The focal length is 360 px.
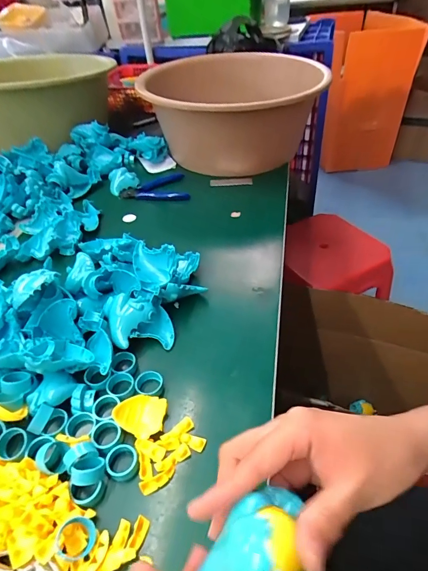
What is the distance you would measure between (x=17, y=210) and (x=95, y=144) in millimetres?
210

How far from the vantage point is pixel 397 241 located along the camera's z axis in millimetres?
1831

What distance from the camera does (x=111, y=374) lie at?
348mm

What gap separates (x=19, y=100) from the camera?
683mm

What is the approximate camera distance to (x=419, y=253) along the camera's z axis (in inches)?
70.65

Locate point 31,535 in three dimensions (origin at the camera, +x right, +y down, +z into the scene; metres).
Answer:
(-0.127, 0.174, 0.245)

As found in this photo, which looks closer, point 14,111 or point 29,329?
point 29,329

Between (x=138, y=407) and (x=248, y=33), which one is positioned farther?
(x=248, y=33)

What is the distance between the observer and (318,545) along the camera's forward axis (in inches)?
6.34

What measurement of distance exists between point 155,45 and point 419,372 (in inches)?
45.75

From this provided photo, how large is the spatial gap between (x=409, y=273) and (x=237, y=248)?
142.9cm

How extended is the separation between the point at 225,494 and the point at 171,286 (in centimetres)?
23.7

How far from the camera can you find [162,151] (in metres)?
0.724

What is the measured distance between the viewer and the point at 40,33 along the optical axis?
1072mm

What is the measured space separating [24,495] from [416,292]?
1819 millimetres

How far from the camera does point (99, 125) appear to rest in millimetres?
687

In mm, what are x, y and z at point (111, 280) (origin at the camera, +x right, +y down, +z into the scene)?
(-125, -6, 439)

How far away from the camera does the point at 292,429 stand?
0.665 ft

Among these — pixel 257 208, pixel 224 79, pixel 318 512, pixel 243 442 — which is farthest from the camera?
pixel 224 79

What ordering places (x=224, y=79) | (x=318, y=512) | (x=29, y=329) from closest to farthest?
1. (x=318, y=512)
2. (x=29, y=329)
3. (x=224, y=79)

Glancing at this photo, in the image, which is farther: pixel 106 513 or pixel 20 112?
pixel 20 112

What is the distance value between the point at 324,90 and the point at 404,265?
56.34 inches

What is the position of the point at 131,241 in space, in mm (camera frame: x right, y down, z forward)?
(-110, -58, 479)
